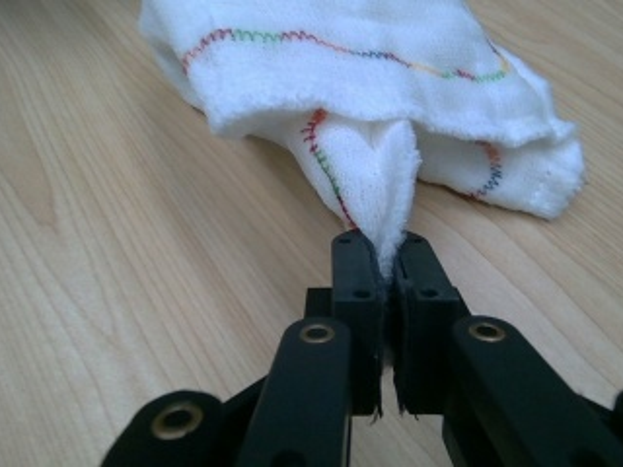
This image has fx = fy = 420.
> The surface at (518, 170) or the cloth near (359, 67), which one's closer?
the cloth near (359, 67)
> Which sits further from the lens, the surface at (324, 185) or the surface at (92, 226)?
the surface at (92, 226)
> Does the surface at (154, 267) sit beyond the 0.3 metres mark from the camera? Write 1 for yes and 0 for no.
0
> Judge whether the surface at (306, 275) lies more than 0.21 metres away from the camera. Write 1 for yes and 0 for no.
0
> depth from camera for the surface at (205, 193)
0.163 metres
